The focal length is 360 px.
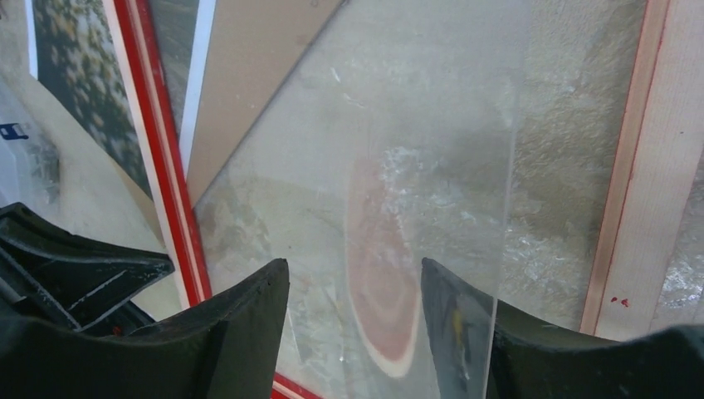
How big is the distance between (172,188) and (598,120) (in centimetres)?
30.0

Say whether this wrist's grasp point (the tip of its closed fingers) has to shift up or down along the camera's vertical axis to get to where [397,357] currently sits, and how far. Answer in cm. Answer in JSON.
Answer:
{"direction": "down", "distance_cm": 7.3}

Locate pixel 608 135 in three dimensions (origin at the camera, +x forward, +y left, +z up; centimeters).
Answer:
(13.7, -9.6, 2.7)

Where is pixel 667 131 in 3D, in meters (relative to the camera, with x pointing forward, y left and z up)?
(0.127, -0.111, 0.026)

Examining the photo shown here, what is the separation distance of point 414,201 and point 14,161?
1.725 feet

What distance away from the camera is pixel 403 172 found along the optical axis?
0.192 metres

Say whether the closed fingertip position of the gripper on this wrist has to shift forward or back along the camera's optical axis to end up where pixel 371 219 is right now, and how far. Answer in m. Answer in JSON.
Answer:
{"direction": "forward", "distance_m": 0.065}

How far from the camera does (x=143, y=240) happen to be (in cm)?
40.0

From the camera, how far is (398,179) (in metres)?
0.195

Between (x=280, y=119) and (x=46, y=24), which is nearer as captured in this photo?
(x=280, y=119)

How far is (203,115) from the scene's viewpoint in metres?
0.267

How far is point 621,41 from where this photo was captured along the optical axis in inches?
5.00

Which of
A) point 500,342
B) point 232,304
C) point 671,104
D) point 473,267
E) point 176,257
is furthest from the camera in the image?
point 176,257

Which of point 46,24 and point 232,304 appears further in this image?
point 46,24

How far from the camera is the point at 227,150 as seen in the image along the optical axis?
0.866ft

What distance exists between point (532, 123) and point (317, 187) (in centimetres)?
12.8

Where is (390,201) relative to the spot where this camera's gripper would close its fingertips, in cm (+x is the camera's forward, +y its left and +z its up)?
(5.4, -2.0, 2.8)

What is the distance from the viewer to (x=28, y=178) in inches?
18.45

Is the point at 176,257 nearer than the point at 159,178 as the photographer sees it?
No

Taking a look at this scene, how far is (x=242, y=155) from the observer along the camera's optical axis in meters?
0.260

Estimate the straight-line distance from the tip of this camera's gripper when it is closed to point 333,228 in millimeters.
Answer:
86

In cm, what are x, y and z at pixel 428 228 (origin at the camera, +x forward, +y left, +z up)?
(19.3, -3.8, -1.3)

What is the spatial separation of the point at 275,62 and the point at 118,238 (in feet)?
1.169

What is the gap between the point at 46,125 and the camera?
1.522 ft

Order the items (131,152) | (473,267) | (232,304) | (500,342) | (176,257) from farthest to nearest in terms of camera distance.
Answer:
(131,152)
(176,257)
(473,267)
(232,304)
(500,342)

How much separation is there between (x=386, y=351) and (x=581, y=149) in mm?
168

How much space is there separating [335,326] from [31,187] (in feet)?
1.612
